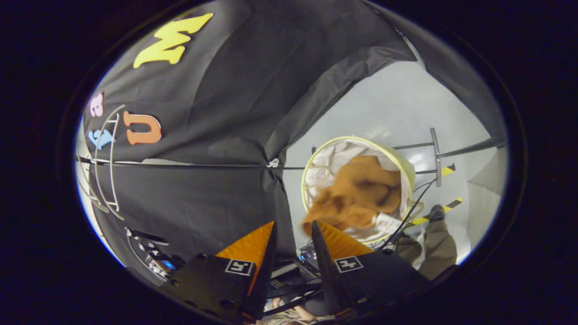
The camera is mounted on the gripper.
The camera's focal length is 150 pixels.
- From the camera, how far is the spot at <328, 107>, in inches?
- Looks like 38.3 in.
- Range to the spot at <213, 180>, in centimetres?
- Roughly 108.4 cm from the viewpoint.
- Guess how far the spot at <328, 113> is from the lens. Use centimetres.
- About 102.0 cm.
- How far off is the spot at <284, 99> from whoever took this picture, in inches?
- The spot at <284, 99> sits about 35.7 in away.
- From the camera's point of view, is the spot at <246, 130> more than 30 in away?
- yes
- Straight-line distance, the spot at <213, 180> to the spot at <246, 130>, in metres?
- Straight line: 0.543 m.
